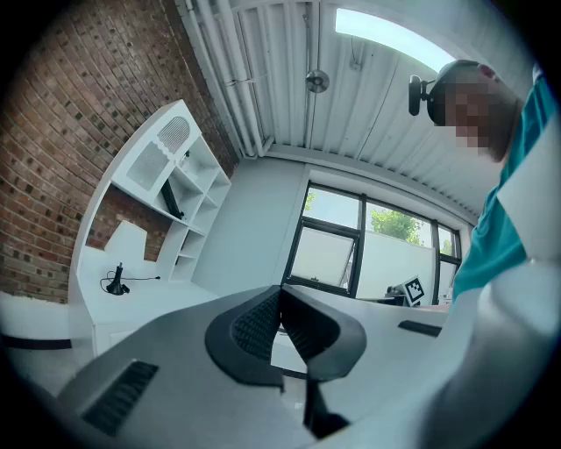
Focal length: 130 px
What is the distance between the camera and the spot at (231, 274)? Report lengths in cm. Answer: 142 cm
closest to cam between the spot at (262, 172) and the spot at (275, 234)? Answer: the spot at (275, 234)
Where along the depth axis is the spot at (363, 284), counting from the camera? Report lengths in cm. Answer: 156 cm
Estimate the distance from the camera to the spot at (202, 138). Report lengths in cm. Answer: 87 cm
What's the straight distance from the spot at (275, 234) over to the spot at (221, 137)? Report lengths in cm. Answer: 142 cm
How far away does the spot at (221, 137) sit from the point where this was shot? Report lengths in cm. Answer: 143 cm
